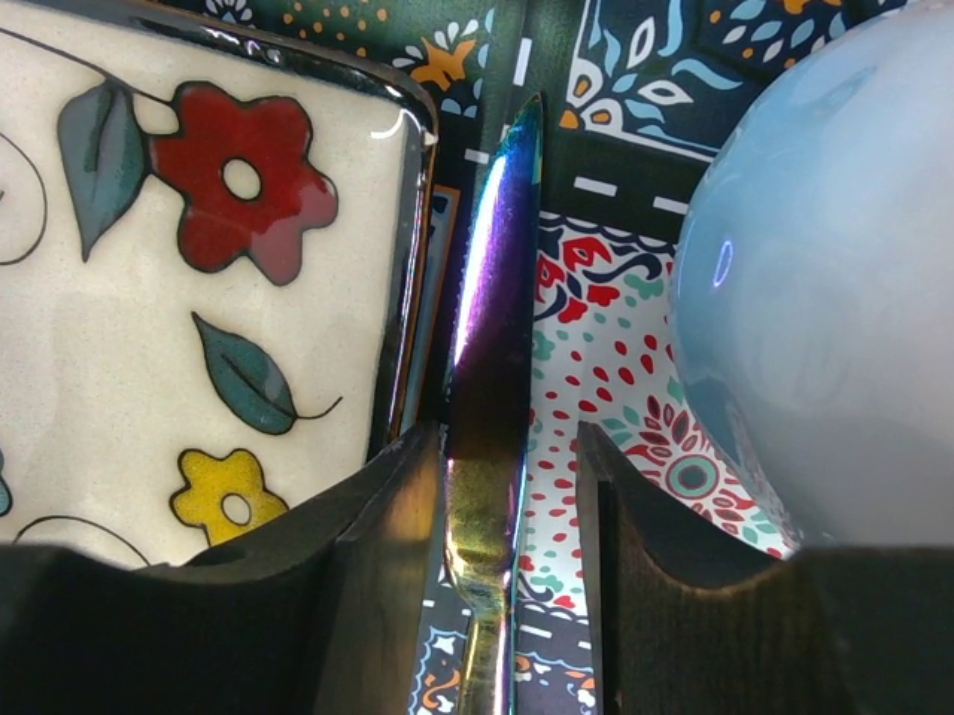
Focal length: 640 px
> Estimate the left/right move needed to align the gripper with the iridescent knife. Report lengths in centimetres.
left: 0.4
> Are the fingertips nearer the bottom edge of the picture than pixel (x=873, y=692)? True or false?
False.
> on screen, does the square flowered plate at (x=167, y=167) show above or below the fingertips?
Above.
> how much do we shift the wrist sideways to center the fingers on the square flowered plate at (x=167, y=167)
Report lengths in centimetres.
left: 6.7
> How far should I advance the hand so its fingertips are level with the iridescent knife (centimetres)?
0.6
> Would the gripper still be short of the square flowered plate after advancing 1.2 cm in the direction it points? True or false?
True.
